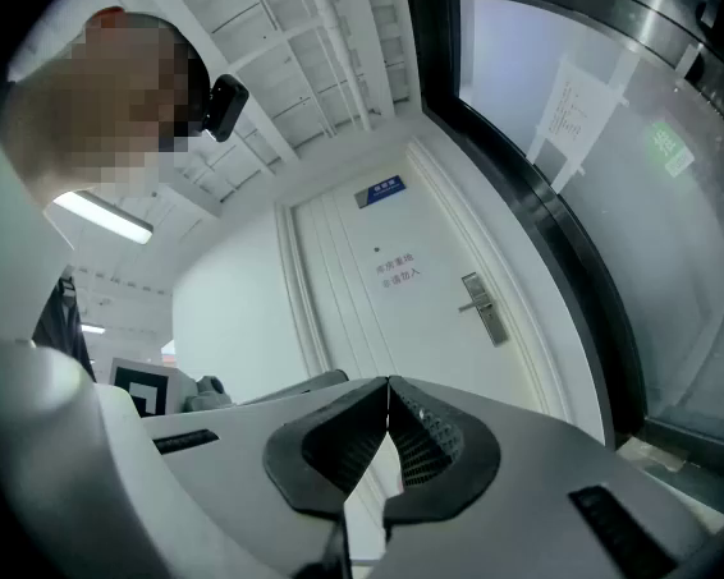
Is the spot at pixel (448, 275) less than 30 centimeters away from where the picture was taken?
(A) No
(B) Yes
(A) No
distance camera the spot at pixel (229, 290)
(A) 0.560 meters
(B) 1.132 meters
(B) 1.132 meters
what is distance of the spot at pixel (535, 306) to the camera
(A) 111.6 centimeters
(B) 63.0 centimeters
(B) 63.0 centimeters
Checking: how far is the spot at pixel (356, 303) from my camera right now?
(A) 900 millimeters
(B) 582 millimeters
(A) 900 millimeters
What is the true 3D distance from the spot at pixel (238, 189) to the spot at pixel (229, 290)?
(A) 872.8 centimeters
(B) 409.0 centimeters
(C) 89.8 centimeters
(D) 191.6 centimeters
(C) 89.8 centimeters
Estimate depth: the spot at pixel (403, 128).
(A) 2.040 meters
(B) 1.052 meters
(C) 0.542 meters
(B) 1.052 meters
